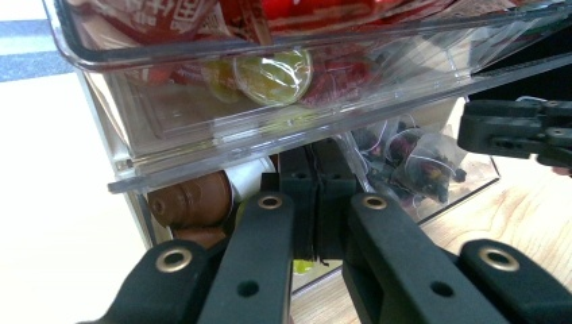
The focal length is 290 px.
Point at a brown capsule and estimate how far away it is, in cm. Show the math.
Position in the image: (192, 204)
Edges: (155, 216), (231, 193)
Apparent size = √((231 − 155)² + (216 − 193)²) = 79 px
Physical size ≈ 4.4 cm
Depth = focal length × physical size / apparent size = 290 × 4.4 / 79 = 16.2 cm
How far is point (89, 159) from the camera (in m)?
0.268
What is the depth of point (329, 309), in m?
0.224
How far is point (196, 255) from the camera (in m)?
0.060
